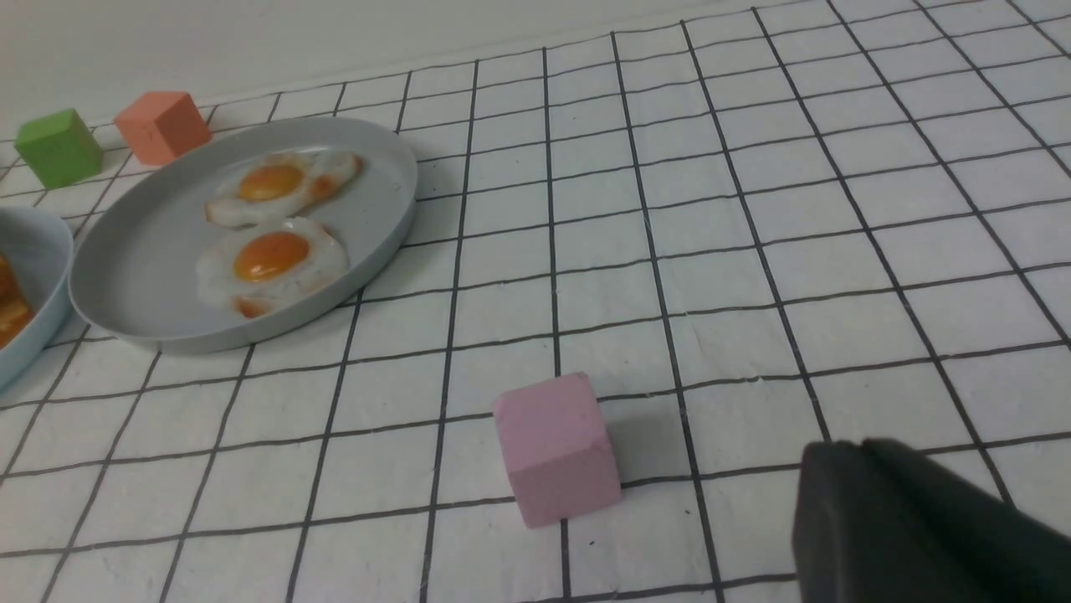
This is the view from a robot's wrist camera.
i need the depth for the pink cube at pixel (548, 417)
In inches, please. ~9.8 in.
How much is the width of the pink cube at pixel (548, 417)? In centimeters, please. ~3.4 cm.
